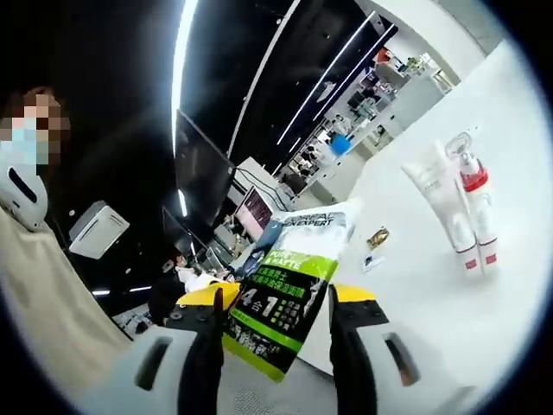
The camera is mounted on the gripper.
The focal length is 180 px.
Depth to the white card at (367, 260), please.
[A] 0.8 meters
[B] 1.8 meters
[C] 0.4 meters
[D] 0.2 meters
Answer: [C] 0.4 meters
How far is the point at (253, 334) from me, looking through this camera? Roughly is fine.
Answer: 0.1 meters
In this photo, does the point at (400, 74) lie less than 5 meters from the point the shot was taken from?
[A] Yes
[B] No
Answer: [A] Yes
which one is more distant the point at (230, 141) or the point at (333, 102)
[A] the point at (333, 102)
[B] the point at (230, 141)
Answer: [A] the point at (333, 102)
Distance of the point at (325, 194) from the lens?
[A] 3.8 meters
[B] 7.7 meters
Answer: [A] 3.8 meters
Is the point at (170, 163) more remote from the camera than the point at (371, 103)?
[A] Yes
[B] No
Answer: [B] No
